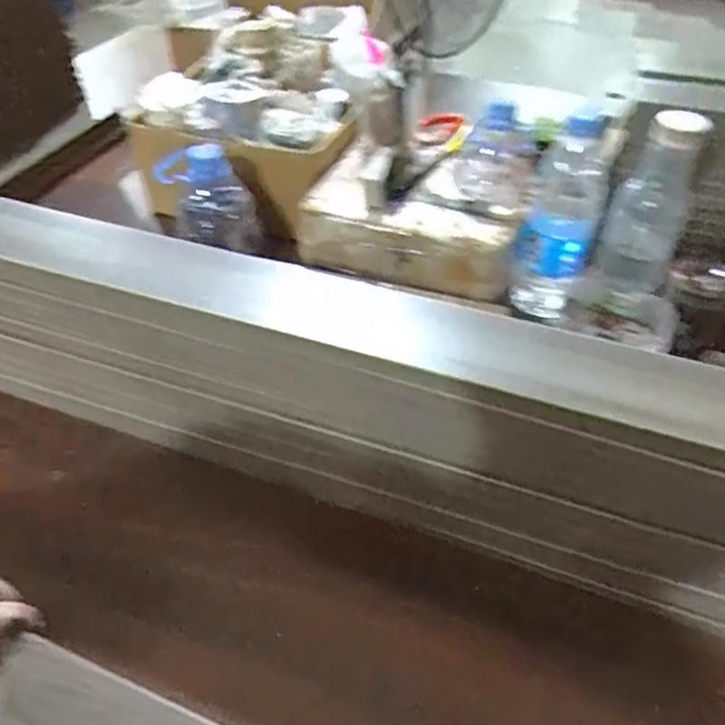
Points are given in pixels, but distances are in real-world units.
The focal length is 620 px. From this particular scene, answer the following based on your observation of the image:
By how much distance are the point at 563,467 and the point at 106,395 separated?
14.21 inches

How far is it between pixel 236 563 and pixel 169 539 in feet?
0.20

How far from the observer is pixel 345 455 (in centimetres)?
44.3

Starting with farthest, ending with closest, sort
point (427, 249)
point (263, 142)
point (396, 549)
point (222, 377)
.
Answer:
point (263, 142)
point (427, 249)
point (396, 549)
point (222, 377)

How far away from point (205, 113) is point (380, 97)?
0.19 metres

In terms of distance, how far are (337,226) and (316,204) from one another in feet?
0.10

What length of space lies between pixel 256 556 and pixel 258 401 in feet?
0.43

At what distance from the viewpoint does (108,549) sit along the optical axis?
0.49 meters

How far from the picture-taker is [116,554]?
1.612 ft

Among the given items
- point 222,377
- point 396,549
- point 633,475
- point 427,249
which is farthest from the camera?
point 427,249

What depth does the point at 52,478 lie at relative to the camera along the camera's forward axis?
52.8 cm

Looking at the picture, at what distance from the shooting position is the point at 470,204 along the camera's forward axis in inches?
24.52

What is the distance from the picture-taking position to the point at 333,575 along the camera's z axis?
18.33 inches

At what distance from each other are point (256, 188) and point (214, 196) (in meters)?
0.06

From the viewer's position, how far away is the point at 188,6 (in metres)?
0.89

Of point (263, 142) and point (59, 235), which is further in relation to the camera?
point (263, 142)

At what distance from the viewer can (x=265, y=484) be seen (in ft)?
1.70

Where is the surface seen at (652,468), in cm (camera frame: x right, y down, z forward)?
(17.7, 6.5, 37.7)

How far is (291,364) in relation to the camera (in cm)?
39.3

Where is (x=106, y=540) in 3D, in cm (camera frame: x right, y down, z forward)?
(-20.7, 14.4, 49.9)

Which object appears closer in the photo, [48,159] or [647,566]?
[647,566]

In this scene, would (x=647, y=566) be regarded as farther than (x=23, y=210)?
No

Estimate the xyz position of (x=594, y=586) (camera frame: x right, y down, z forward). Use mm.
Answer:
(167, 162, 443)
